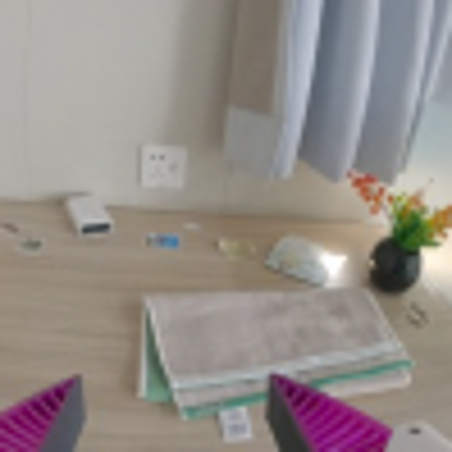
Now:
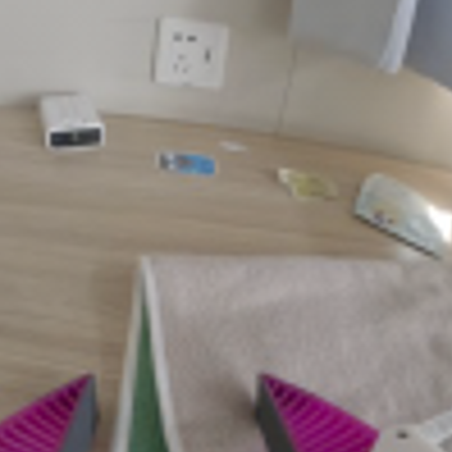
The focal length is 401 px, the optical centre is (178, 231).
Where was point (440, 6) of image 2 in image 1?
[323, 122]
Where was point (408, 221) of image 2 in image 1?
[302, 266]
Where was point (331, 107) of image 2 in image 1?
[257, 192]
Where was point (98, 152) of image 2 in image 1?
[109, 237]
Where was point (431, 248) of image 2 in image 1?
[316, 281]
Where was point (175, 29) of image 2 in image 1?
[151, 152]
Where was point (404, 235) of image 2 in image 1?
[297, 274]
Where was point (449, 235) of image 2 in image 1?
[335, 271]
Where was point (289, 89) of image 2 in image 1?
[228, 183]
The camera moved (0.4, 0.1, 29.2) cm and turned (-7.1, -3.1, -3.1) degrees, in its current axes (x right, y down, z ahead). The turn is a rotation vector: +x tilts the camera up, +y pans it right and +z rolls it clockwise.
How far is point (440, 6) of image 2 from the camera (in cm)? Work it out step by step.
Match in image 1: (323, 122)
Lens distortion: too large to triangulate
Estimated depth ≈ 32.7 cm
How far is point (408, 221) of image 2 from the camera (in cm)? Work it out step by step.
Match in image 1: (302, 266)
Lens distortion: too large to triangulate
Estimated depth ≈ 38.9 cm
